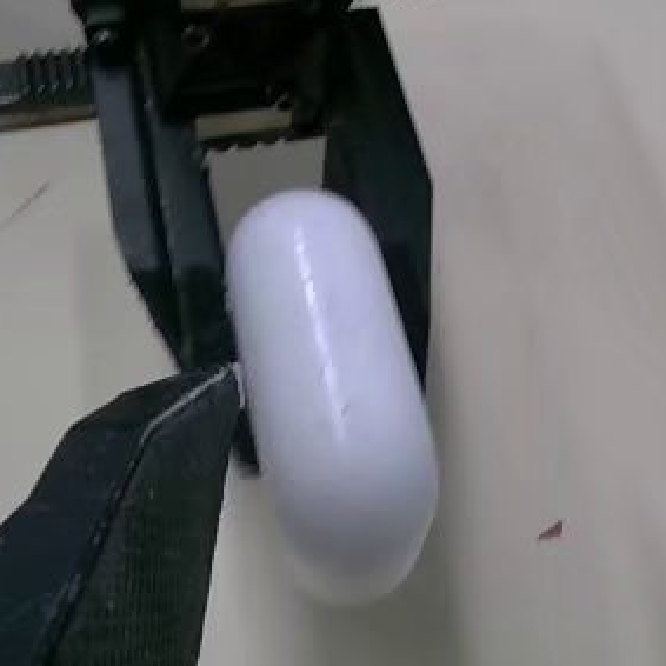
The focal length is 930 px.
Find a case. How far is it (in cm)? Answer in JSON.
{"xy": [333, 389], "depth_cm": 10.5}
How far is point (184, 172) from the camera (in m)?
0.137
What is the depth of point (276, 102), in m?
0.157
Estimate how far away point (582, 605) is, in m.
0.202
